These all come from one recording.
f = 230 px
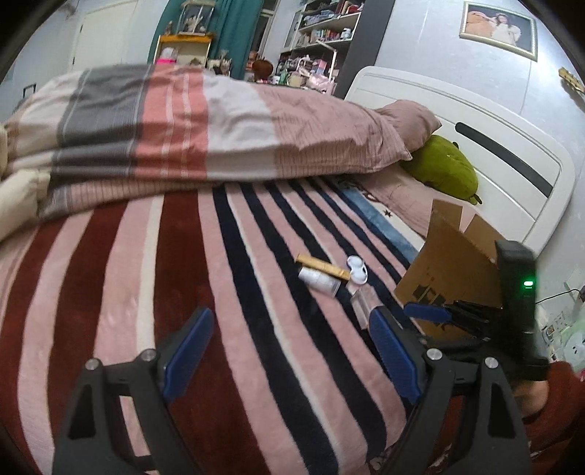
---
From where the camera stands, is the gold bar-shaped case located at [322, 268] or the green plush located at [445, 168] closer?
gold bar-shaped case
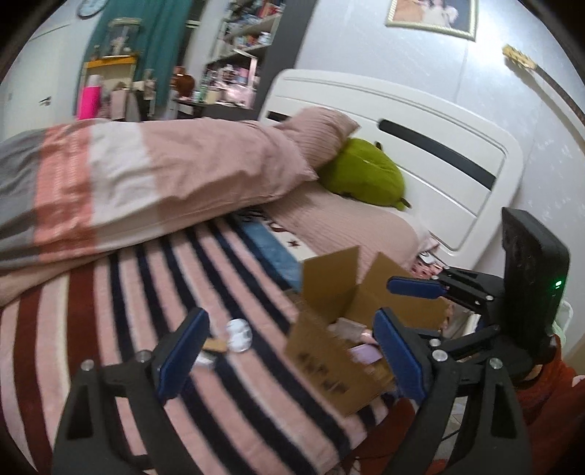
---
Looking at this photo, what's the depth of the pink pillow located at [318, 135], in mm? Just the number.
625
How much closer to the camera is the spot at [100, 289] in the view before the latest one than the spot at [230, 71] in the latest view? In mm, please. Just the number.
1384
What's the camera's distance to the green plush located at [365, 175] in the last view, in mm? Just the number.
699
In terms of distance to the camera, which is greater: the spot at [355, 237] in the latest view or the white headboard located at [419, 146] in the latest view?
white headboard located at [419, 146] in the latest view
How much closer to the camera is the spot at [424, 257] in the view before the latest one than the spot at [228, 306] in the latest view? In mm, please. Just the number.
97
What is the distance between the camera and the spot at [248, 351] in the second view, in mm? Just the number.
329
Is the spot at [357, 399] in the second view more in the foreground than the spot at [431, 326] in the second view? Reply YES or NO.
YES
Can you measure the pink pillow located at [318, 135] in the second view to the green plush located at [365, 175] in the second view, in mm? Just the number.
210
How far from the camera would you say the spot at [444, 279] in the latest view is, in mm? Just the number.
181
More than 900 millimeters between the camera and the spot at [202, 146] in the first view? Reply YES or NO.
NO
